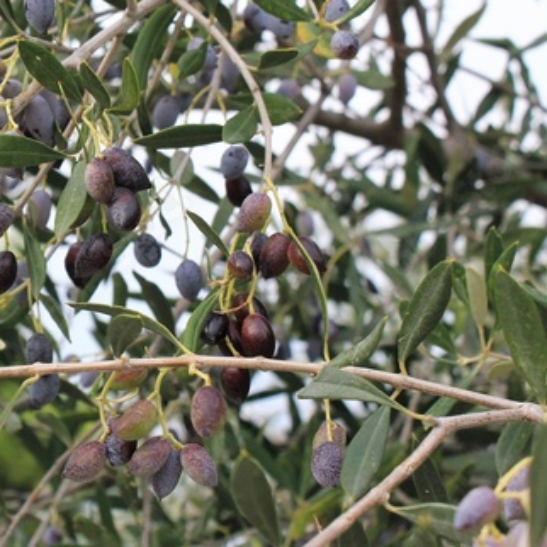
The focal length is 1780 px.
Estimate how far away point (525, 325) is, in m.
0.578
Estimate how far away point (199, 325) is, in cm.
64.7
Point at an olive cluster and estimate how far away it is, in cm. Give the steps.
Location: (153, 447)
Endpoints: (63, 468), (221, 425)
Size in the image = √((221 - 63)² + (468 - 425)²) = 164 px
Physical size ≈ 5.6 cm
Depth = focal length × physical size / size in the image = 1780 × 5.6 / 164 = 60.8 cm
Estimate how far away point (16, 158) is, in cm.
61.8
